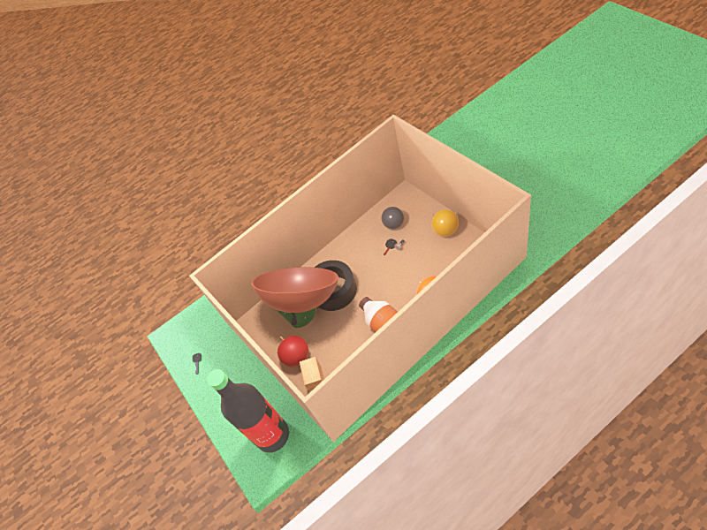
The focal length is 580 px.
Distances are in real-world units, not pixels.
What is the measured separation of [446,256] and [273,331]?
44.5cm

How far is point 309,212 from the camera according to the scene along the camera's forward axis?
134.7cm

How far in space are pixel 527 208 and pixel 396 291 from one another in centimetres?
35.3

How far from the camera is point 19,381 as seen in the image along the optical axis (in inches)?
95.92

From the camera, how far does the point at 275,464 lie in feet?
3.855

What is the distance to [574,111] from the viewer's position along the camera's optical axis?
1.551 m

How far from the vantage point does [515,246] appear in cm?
124.9

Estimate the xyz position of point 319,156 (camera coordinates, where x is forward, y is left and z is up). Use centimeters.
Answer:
(283.2, 16.7, 53.2)

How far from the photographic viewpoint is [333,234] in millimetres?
1457

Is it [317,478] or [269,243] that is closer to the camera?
[269,243]

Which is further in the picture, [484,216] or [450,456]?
[484,216]

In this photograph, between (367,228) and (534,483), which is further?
(534,483)

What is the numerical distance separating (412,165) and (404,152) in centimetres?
4.0

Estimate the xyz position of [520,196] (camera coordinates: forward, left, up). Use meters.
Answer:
(1.171, -0.338, 0.139)

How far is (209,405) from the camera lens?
50.35 inches

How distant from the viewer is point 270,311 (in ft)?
4.539

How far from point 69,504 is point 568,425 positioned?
5.762 feet
